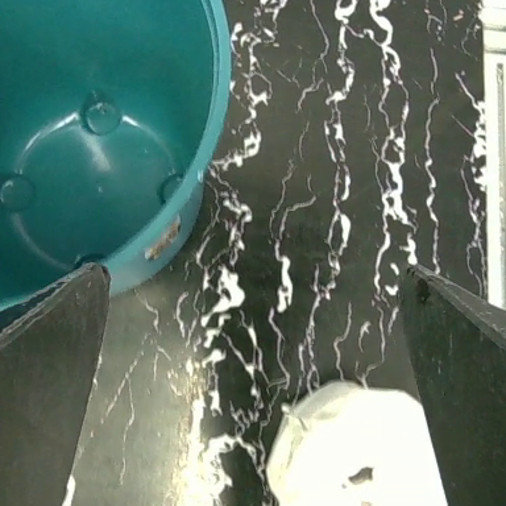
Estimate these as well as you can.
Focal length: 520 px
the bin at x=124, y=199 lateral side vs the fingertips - Left
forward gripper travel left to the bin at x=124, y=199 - 253 millimeters
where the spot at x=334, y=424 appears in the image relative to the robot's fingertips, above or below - Below
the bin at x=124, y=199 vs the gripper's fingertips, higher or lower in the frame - Higher
